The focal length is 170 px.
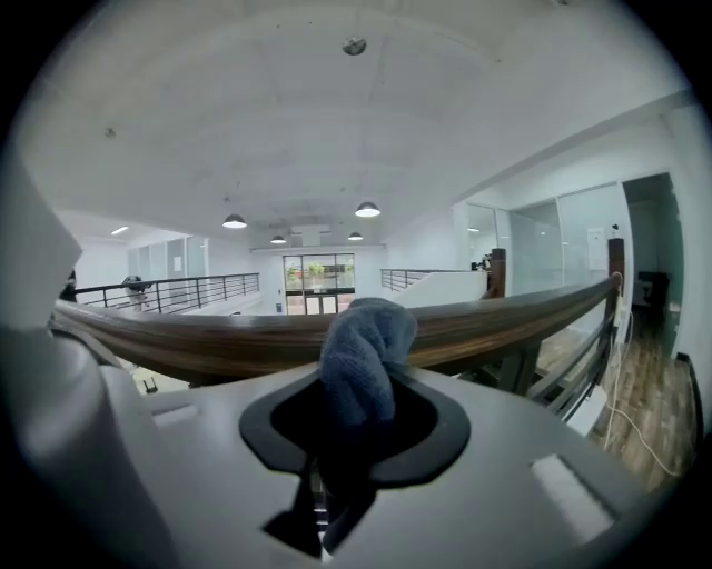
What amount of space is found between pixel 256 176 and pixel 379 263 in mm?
6054

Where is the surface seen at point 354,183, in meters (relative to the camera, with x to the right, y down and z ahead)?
(-0.148, -2.549, 4.163)

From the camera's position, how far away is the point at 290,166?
3.28 meters

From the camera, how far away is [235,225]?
10.215 feet

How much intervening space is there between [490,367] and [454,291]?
3.282 feet

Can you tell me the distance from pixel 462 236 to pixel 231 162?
508.6 centimetres

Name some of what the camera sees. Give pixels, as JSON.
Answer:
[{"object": "dark blue-grey terry cloth", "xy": [361, 345]}, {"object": "long dark brown wooden handrail", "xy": [512, 318]}]

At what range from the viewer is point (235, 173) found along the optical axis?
3.09 meters

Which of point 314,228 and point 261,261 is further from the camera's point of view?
point 261,261

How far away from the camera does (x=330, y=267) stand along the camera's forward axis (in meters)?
7.90

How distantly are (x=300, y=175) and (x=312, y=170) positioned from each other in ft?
1.11

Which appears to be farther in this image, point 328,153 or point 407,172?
point 407,172

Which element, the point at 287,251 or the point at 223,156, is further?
the point at 287,251

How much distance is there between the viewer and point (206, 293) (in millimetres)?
3925

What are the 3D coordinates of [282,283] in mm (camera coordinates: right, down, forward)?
(-3682, 289, 7460)

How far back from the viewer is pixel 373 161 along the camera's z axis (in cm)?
330.3

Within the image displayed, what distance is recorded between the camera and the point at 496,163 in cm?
138.9

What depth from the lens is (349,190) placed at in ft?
14.63
